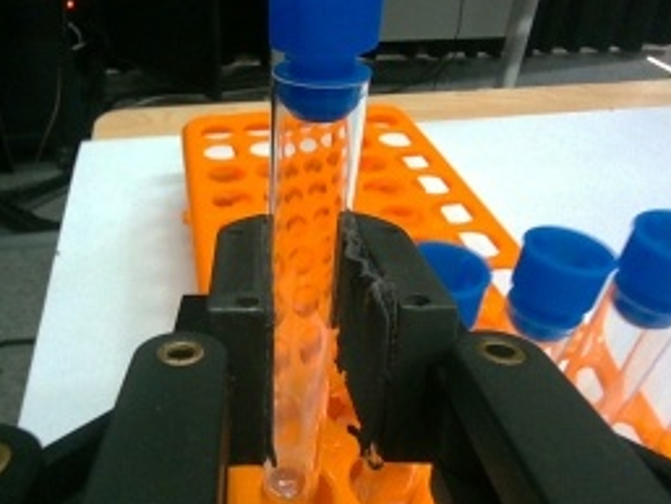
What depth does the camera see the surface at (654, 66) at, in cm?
The camera is 240.9 centimeters from the surface at (654, 66).
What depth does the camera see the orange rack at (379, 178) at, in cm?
The camera is 26.5 centimeters from the orange rack at (379, 178).
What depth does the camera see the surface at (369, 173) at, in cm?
The camera is 26.8 centimeters from the surface at (369, 173).
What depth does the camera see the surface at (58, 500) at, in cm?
The camera is 6.2 centimeters from the surface at (58, 500).
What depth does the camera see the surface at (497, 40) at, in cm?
The camera is 215.2 centimeters from the surface at (497, 40).
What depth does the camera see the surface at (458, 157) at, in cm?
The camera is 38.8 centimeters from the surface at (458, 157).
